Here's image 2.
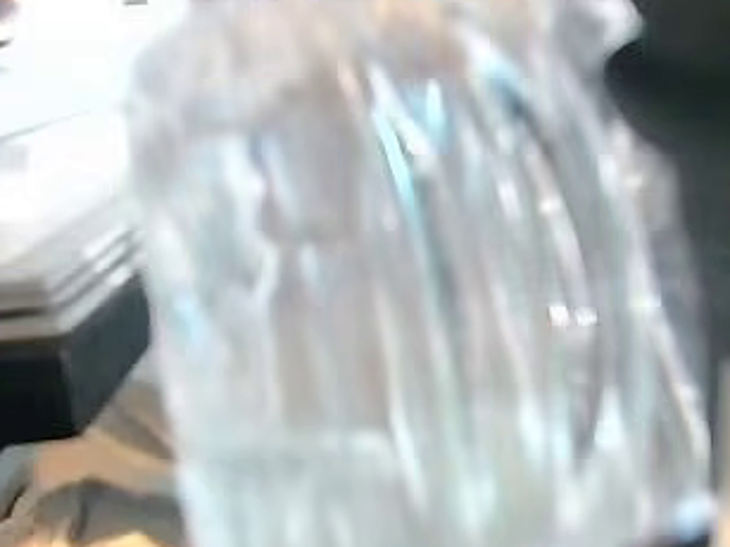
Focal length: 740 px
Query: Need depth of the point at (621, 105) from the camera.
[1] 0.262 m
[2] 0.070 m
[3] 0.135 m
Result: 2
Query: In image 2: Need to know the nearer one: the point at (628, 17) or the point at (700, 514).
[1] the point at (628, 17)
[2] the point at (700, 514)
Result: 1
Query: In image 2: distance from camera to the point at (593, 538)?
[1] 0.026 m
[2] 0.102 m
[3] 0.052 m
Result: 2
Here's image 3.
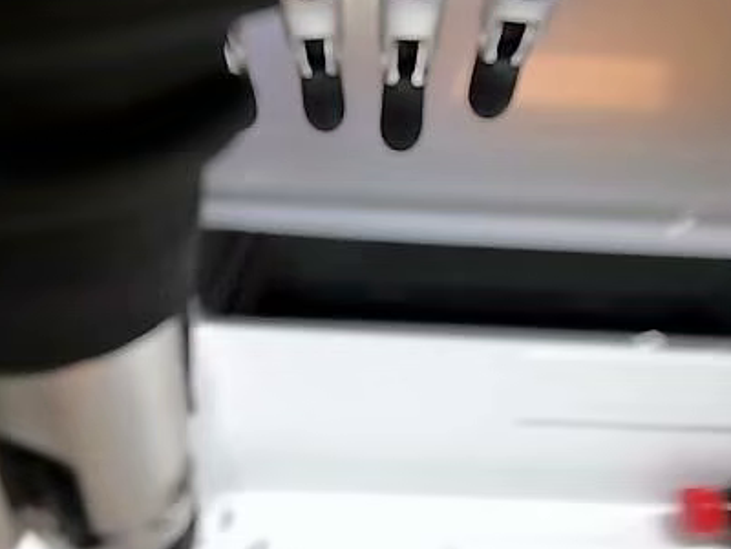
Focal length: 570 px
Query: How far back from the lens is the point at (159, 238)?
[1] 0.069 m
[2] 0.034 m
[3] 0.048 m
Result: 1
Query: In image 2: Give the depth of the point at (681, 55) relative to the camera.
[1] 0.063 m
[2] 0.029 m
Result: 1
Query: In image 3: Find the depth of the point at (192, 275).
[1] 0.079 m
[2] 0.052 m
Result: 1
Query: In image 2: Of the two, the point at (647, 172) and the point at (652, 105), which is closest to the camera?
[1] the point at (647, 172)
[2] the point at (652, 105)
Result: 2
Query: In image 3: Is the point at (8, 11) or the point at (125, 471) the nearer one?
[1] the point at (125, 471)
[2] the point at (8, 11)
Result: 2
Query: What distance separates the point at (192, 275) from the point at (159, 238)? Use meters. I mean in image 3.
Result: 0.011 m
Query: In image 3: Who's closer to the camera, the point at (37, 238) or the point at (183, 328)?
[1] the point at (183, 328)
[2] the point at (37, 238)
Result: 2
